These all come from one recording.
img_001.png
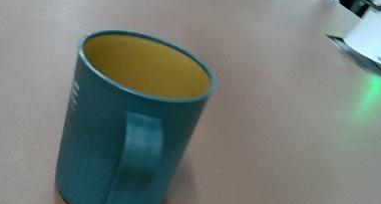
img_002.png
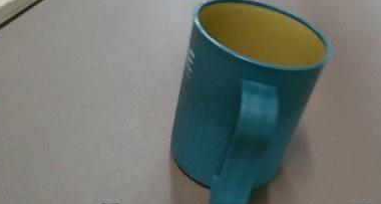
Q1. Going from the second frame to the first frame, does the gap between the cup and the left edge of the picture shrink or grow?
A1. Shrink.

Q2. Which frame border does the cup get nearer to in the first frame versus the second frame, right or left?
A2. Left.

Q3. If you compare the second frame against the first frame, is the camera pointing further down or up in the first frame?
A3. Up.

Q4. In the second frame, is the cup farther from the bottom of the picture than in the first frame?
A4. Yes.

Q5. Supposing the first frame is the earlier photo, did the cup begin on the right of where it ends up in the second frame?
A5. No.

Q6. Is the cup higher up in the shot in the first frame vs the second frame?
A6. No.

